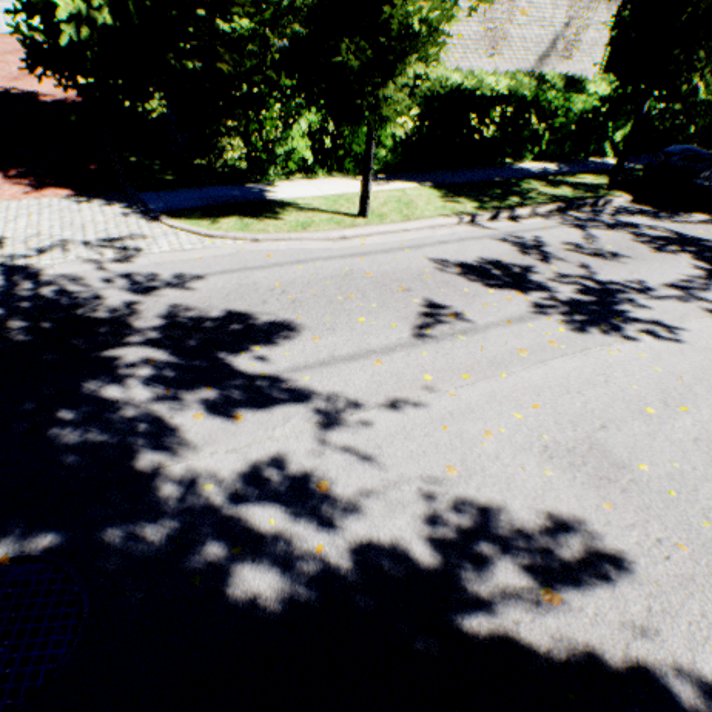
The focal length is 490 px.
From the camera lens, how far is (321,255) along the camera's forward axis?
8.35 meters

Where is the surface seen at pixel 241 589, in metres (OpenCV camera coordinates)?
(-0.84, 1.69, 3.50)

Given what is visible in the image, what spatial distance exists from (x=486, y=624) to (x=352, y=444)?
6.21 feet

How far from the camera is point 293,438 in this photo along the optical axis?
15.6ft

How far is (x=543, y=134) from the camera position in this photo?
14600mm

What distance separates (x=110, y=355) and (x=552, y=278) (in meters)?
6.82

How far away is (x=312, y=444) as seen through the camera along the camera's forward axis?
473 centimetres

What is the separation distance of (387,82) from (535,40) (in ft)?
40.5

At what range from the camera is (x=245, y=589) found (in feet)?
11.5

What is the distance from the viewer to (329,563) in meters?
3.74

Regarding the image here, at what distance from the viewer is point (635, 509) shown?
4.51 m

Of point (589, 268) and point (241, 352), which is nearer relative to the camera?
point (241, 352)

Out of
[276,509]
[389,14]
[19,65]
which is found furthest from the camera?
[19,65]

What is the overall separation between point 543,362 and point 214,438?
160 inches

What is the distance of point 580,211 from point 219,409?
9.90 metres

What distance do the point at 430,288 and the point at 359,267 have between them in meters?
1.25

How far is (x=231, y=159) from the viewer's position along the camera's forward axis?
12.1 m

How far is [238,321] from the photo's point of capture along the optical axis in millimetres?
6401

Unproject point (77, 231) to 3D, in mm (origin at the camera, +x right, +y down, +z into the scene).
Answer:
(-4811, -2127, 8212)

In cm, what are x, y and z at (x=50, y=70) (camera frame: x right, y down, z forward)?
(-637, -592, 988)

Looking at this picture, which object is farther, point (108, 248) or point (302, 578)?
point (108, 248)

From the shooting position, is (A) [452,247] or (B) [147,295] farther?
(A) [452,247]

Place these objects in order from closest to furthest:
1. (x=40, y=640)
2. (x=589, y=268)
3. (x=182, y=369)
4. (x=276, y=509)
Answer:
(x=40, y=640) → (x=276, y=509) → (x=182, y=369) → (x=589, y=268)
